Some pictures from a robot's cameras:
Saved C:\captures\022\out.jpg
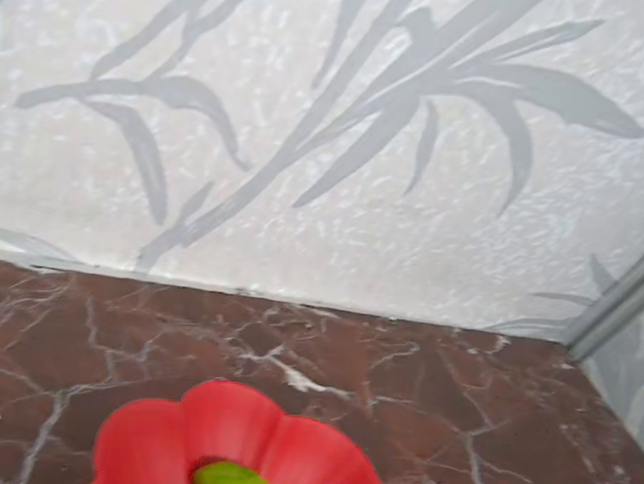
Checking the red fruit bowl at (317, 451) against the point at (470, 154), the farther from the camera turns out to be the point at (470, 154).
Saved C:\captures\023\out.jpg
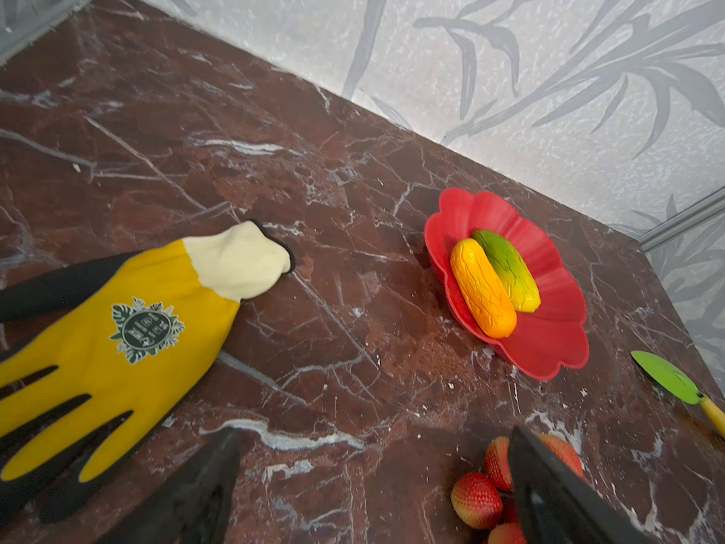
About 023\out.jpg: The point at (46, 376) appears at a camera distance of 18.4 cm.
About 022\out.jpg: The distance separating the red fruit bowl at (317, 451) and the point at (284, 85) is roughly 28.5 cm.
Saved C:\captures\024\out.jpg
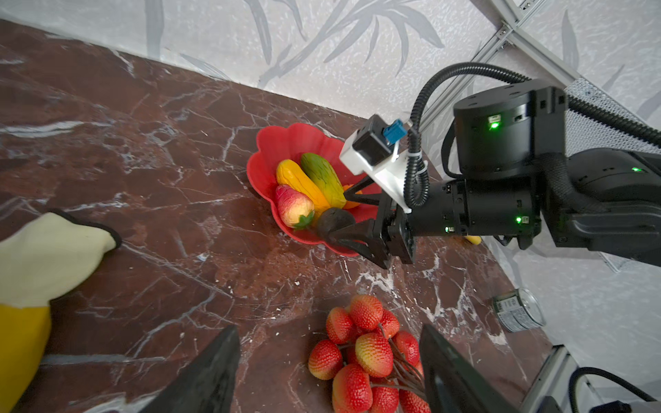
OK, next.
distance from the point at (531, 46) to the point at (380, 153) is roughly 73.1 cm
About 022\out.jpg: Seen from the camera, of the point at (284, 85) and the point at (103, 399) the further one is the point at (284, 85).
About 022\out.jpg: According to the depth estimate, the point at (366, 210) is 63.8 cm from the camera.
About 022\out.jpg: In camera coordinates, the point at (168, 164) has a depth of 51.8 cm.
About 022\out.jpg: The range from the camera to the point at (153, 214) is 54.1 cm.
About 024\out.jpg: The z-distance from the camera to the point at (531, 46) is 61.9 cm.
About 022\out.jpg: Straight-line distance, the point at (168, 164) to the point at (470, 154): 30.0 cm.
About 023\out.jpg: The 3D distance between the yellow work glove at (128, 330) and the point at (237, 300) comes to 7.0 cm.
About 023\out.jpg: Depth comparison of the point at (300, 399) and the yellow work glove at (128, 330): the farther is the point at (300, 399).
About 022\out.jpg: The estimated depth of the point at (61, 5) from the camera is 40.9 cm.
